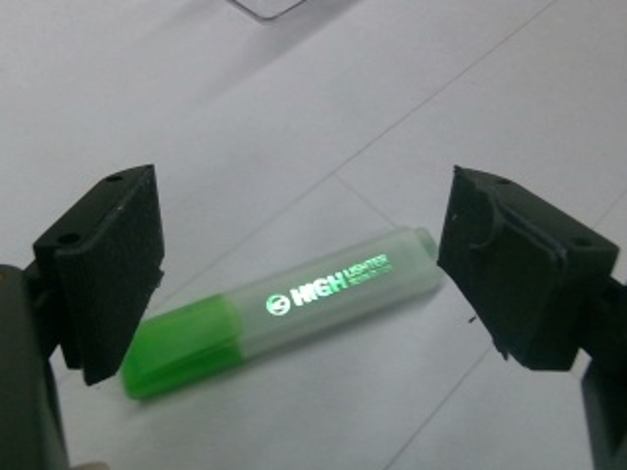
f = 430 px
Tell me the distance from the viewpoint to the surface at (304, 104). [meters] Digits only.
0.210
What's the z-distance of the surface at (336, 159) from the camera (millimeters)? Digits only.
195
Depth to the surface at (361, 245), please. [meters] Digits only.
0.160
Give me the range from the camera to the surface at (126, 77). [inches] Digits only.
8.4
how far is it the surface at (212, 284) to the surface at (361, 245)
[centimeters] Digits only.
5.9
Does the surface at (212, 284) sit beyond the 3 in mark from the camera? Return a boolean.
True
